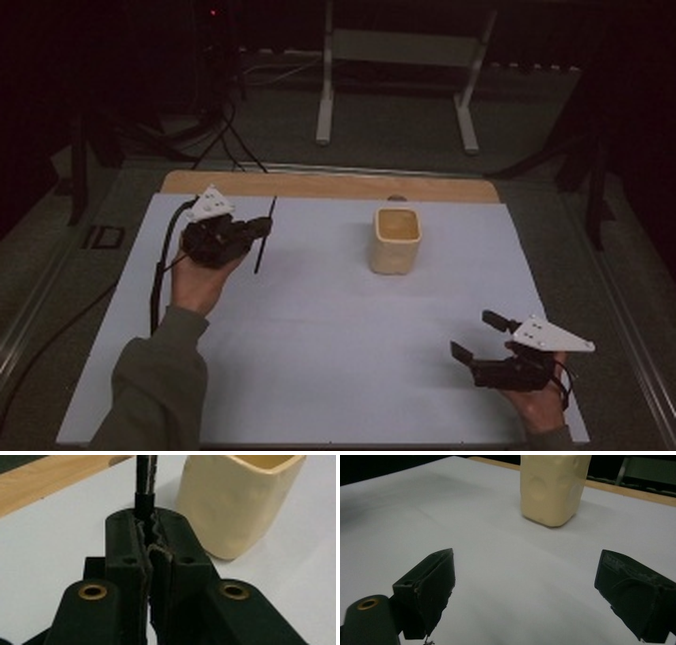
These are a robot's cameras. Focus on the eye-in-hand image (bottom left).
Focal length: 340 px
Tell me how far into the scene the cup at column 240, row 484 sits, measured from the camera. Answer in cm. 28.7 cm
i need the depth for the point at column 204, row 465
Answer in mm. 299 mm
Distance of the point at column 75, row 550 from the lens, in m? 0.331 m
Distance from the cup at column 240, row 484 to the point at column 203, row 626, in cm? 22.1 cm
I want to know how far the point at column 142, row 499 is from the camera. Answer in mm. 101 mm
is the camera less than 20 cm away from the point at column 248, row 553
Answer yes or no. no
